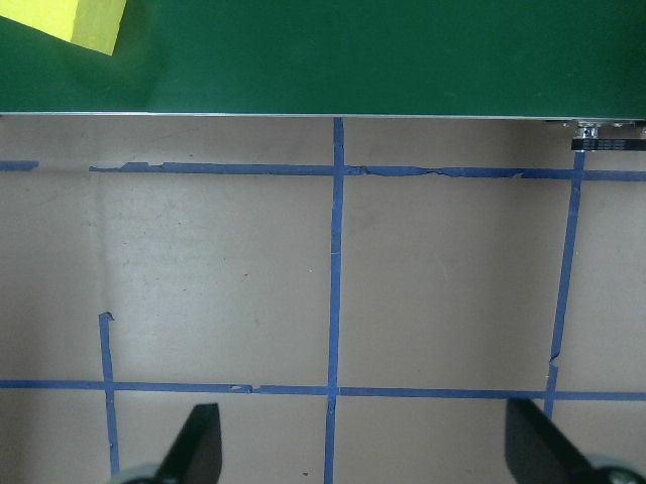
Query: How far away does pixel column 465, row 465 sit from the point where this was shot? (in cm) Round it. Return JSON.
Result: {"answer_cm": 53}
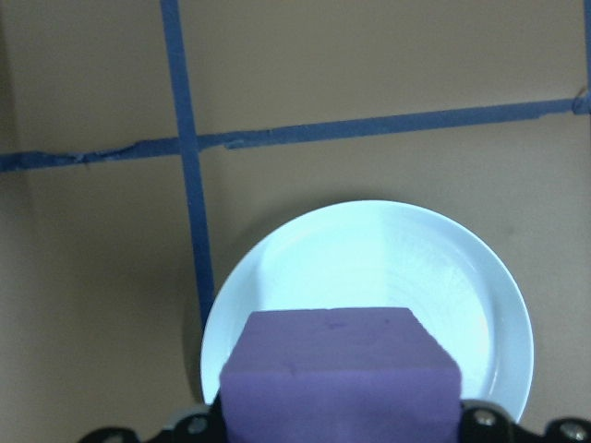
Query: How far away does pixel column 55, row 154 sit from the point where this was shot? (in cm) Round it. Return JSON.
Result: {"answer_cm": 25}
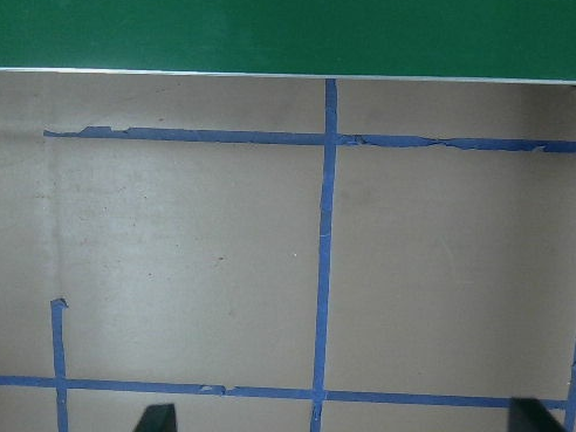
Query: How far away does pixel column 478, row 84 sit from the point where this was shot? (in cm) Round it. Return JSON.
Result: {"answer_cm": 46}
